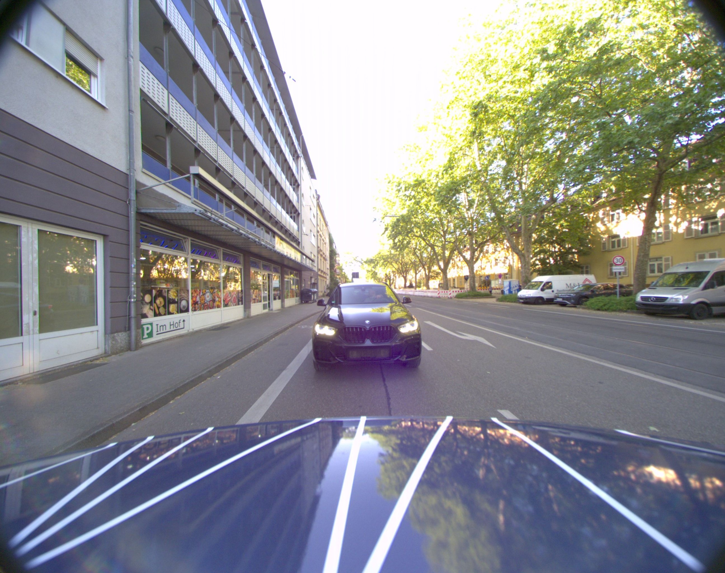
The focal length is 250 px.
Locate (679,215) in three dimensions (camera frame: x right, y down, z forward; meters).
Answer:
(26.98, -6.31, 21.75)

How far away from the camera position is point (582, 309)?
16.2 metres

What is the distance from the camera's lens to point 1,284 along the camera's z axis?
12.2ft

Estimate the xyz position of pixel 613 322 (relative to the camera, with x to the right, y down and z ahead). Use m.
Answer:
(10.43, 1.39, 10.63)

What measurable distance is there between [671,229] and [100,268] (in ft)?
121

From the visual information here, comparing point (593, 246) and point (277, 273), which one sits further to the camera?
point (593, 246)

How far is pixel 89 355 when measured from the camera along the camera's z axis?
4908 mm

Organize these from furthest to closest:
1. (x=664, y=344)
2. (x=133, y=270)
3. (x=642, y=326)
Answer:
(x=642, y=326)
(x=664, y=344)
(x=133, y=270)

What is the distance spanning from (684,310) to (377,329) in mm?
14839

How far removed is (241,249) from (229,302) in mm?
2243

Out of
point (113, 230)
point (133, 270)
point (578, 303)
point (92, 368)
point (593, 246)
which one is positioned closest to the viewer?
point (92, 368)

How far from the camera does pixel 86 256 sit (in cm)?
490

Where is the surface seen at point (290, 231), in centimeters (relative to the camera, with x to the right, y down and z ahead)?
(-605, -477, 2092)

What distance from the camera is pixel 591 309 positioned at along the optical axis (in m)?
15.5

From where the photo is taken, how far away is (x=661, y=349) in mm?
6127

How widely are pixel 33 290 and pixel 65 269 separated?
0.60 m

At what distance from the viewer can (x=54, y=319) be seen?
4.39m

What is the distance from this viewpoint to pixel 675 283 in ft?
41.2

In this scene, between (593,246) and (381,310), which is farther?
(593,246)

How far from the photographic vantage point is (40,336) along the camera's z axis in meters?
4.18

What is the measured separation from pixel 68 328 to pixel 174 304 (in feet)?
8.76

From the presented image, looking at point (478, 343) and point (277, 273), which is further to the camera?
point (277, 273)

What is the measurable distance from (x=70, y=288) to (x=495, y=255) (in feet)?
179
